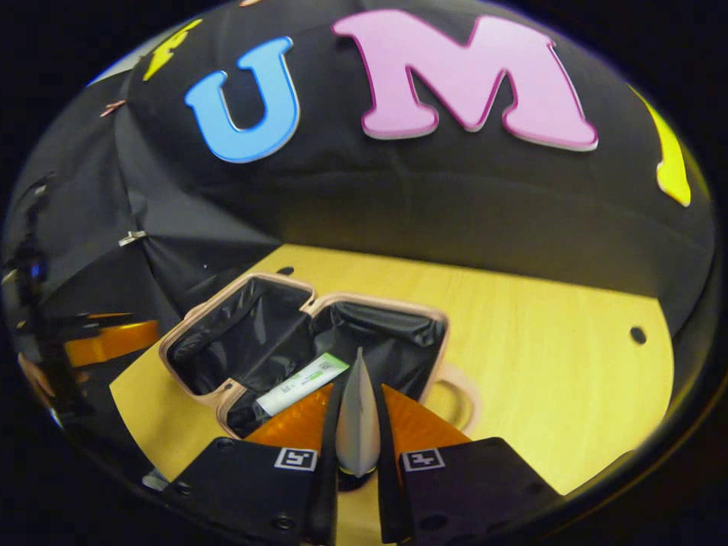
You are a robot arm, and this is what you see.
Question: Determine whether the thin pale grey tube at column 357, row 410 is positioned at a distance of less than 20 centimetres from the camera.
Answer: Yep.

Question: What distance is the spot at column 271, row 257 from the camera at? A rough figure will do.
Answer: About 72 centimetres.

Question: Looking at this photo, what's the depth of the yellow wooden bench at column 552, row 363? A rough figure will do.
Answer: About 27 centimetres.

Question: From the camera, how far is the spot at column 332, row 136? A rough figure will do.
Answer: About 35 centimetres.

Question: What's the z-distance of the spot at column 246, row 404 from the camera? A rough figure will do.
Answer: About 26 centimetres.

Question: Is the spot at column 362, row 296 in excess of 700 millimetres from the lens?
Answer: Nope.

